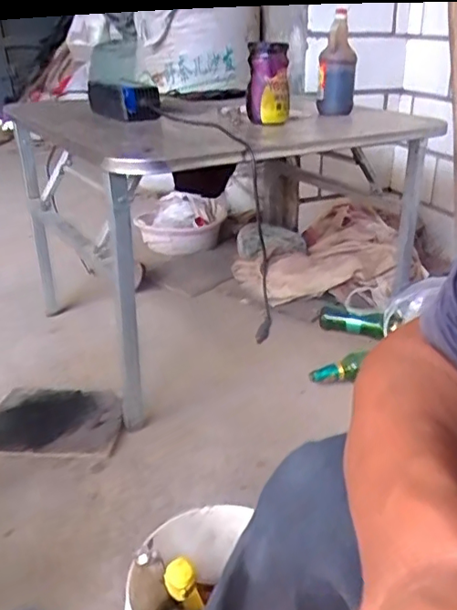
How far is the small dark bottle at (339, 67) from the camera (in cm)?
122.4
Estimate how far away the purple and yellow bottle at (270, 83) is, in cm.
110.2
